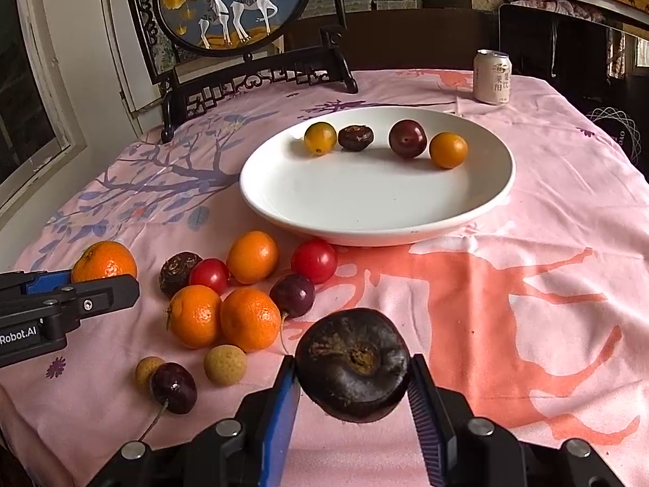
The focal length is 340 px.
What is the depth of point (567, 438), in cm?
12.4
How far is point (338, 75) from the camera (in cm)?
59.0
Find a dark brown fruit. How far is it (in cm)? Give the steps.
Position in the image: (353, 357)
Opposite edges: (316, 322), (393, 407)
Apparent span = √((393 − 316)² + (407 − 322)²) = 115 px
Real span ≈ 4.0 cm
Distance = focal length × real span / apparent span = 340 × 4.0 / 115 = 11.8 cm
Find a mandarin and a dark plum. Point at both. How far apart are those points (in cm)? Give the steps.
Mandarin: at (250, 315), depth ≈ 18.1 cm
Dark plum: at (292, 294), depth ≈ 19.8 cm
Difference across the image ≈ 2.4 cm
Depth difference = 19.8 − 18.1 = 1.7 cm
Distance = √(difference across the image² + depth difference²) = √(2.4² + 1.7²) = 2.9 cm
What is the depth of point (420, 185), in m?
0.293
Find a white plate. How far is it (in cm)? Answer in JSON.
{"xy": [368, 198], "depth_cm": 28.7}
